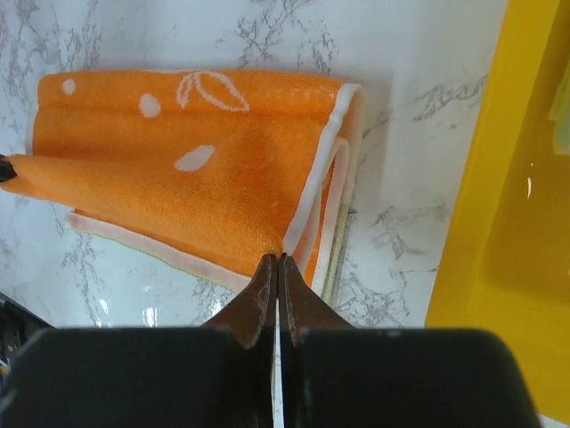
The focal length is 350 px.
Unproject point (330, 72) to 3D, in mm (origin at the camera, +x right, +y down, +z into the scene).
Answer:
(25, -75, 183)

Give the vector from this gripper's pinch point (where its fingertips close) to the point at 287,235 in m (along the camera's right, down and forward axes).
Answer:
(0.004, -0.012, 0.003)

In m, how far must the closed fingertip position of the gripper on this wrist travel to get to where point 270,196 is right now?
0.033

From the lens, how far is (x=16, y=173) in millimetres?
243

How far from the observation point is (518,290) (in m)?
0.160

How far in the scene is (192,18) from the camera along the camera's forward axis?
0.216 m

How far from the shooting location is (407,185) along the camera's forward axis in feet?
0.582

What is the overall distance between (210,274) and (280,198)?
11.1 centimetres

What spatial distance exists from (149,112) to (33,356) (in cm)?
21.5

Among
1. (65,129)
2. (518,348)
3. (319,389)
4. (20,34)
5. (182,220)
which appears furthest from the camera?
(20,34)

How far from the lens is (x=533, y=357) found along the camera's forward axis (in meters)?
0.120

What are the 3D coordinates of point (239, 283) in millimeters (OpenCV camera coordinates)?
(-30, 46, 237)

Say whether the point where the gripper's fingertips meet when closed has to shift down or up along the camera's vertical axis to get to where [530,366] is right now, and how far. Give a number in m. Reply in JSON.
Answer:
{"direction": "down", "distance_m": 0.031}

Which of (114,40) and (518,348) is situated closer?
(518,348)

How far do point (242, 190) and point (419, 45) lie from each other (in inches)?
4.18

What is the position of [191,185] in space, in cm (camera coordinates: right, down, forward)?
(-4.6, -1.4, 17.3)

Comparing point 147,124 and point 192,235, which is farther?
point 147,124

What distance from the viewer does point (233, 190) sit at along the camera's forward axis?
0.546 ft

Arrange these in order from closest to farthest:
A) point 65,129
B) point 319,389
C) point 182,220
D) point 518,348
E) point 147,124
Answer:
point 319,389 < point 518,348 < point 182,220 < point 147,124 < point 65,129

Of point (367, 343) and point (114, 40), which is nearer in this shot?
point (367, 343)

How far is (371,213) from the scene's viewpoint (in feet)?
0.623

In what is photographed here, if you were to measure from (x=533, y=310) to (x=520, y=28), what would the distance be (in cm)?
11.9

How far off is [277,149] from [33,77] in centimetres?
27.8

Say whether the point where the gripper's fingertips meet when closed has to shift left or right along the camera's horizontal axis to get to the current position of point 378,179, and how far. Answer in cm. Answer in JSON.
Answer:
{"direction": "right", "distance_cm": 5.2}

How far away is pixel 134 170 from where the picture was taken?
19.4 cm

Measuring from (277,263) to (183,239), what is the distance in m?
0.065

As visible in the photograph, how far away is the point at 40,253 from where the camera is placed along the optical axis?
1.265 ft
